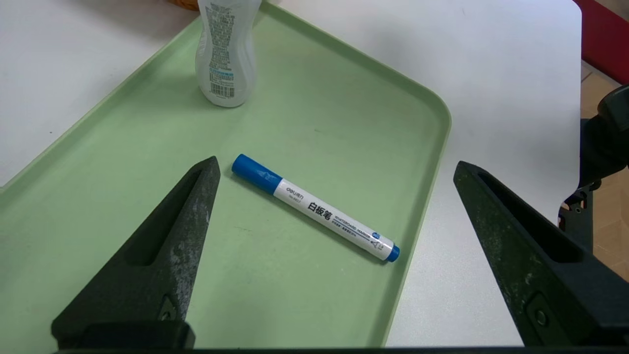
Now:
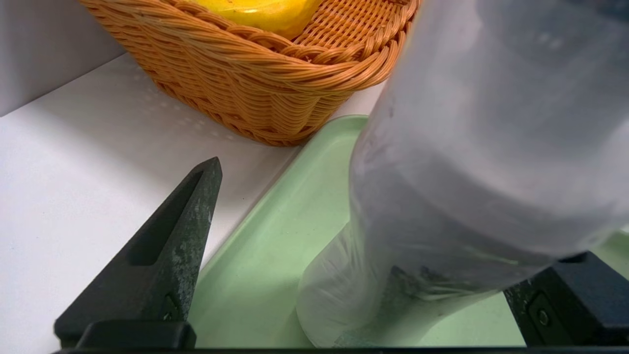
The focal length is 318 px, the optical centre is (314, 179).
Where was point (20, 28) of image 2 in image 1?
out of view
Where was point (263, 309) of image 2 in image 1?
[181, 86]
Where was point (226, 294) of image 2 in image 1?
[162, 78]
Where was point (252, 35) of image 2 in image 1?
out of view
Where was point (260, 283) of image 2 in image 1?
[180, 75]
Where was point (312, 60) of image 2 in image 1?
out of view
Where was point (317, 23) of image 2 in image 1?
out of view
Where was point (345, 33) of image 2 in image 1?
out of view
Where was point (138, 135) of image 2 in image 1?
out of view
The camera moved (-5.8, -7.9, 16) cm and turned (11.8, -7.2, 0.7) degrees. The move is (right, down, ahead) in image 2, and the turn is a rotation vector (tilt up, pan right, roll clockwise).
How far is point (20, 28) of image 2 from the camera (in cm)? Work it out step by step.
Match in image 1: out of view, so can't triangulate
Depth: about 17.7 cm
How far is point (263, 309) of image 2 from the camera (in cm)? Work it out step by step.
Match in image 1: (181, 86)
Lens distortion: small
Corrected for the turn = (181, 86) rotated by (-11.8, 7.2, -0.7) degrees = (229, 158)
Parallax in y = 158 - 309 = -151 px
Pixels from centre = 158 - 179 = -21 px
Depth = (focal length * move down - pixels from centre * move ahead) / parallax = (318 * (-7.9) - (-21) * 16) / (-151) = (-2512.2 - (-336)) / (-151) = -2176.2 / (-151) = 14.4 cm
